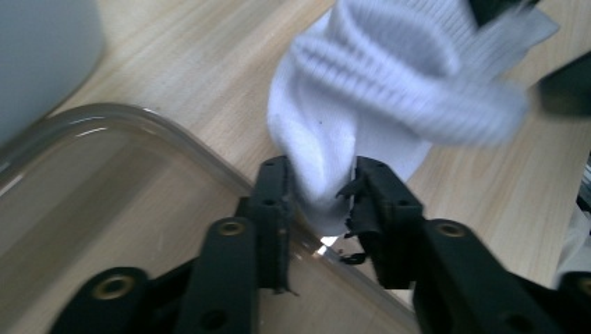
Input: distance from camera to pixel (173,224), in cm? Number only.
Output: 11.1
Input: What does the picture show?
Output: A black robotic gripper holds a white ribbed fabric item over a light wooden surface, beside a clear plastic container.
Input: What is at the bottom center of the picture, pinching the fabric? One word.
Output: Gripper
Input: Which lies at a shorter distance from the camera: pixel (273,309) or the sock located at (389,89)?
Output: sock located at (389,89)
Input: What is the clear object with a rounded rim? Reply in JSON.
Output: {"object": "plastic container"}
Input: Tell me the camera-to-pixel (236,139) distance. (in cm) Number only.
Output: 12.6
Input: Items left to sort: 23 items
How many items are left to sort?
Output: There are 23 items left to sort.
